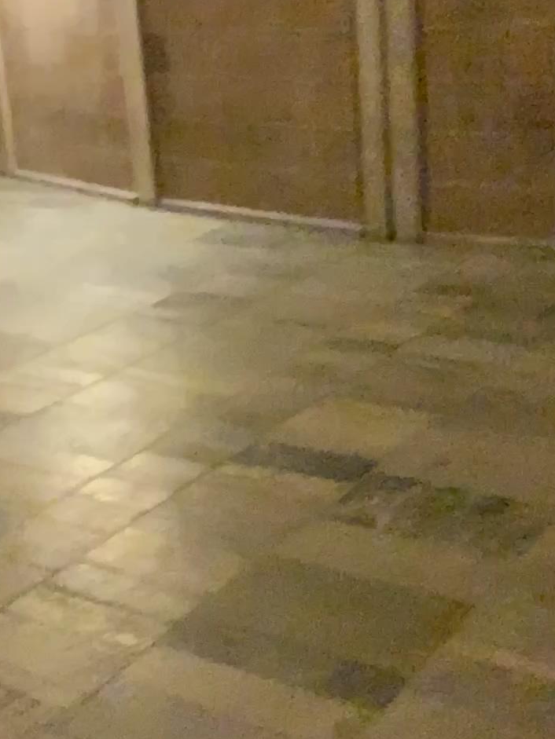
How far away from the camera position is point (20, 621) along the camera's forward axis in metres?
3.04

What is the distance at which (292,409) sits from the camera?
422 centimetres

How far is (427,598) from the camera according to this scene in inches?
119

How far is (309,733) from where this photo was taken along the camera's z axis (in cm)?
256

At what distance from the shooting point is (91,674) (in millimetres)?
2812

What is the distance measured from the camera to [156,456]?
393 centimetres

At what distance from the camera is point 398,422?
4065mm

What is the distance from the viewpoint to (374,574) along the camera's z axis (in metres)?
3.15

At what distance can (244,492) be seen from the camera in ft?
12.0
